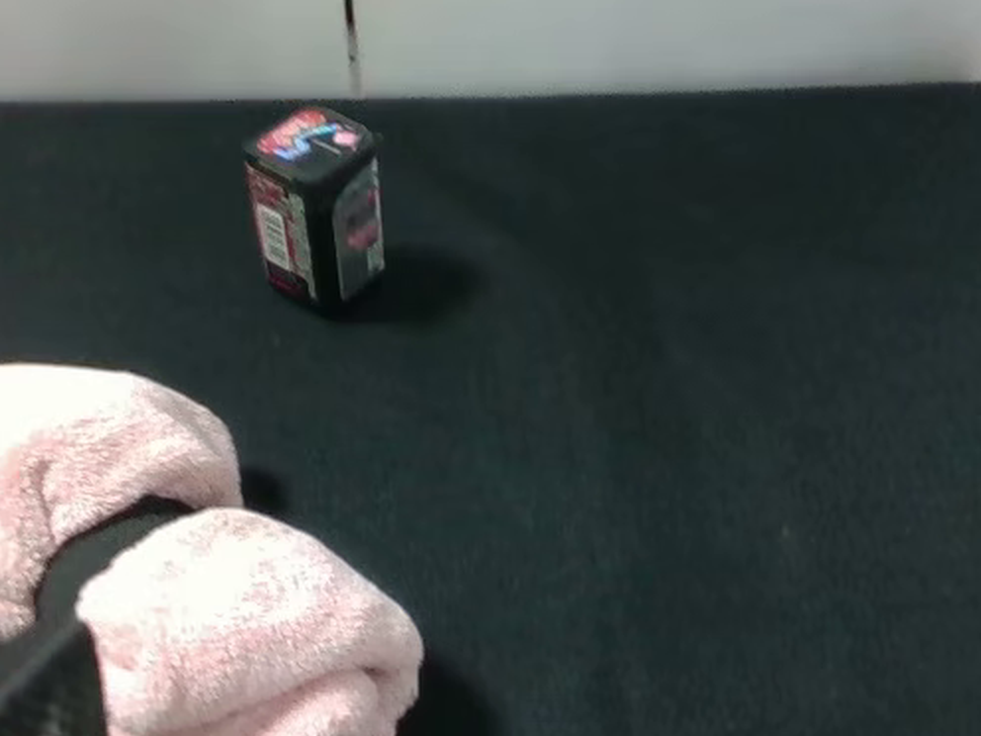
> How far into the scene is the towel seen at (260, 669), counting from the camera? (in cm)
About 32.8 centimeters from the camera.
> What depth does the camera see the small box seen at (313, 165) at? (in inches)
Roughly 19.2 inches from the viewpoint.
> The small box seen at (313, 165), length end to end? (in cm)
Probably 8.6 centimeters.
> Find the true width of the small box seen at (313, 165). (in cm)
It's about 5.4 centimeters across.
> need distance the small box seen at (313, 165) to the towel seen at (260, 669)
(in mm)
approx 230 millimeters
